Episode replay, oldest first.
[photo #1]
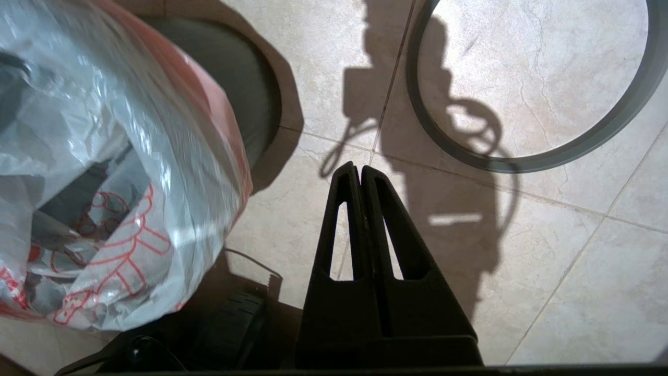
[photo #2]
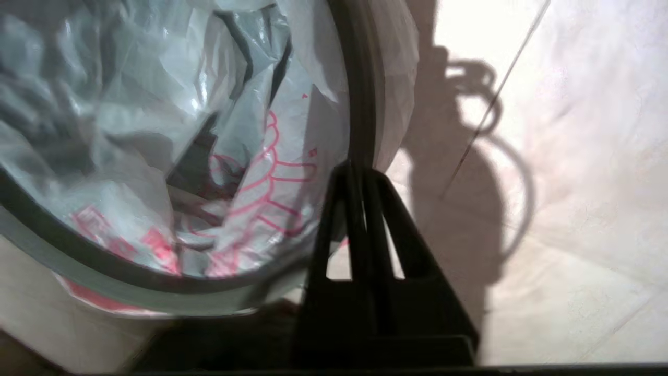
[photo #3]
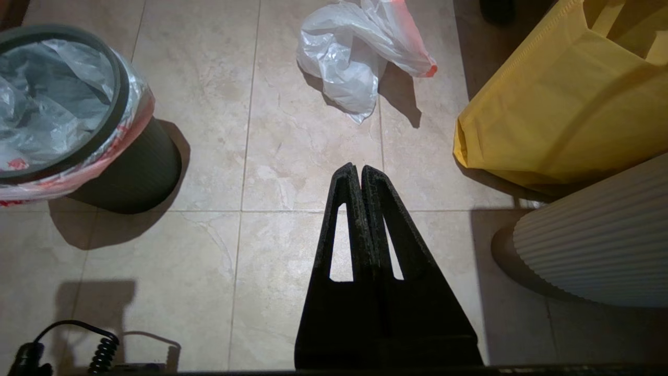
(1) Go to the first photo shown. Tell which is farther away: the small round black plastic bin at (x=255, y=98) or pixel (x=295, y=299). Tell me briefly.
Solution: Pixel (x=295, y=299) is deeper.
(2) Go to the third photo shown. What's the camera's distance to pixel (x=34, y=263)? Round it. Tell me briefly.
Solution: It's roughly 67 cm from the lens.
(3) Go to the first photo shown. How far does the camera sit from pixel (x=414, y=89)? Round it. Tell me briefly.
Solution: About 40 cm.
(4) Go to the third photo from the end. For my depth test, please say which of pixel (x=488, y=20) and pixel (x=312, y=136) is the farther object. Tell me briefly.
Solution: Pixel (x=312, y=136) lies farther out.
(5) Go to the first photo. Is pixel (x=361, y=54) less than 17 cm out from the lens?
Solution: No.
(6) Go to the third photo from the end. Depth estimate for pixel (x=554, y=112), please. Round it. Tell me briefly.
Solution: Estimated at 38 cm.
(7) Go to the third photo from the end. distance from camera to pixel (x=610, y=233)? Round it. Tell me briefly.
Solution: Roughly 42 cm from the viewpoint.
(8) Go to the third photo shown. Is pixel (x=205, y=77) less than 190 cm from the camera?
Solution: Yes.
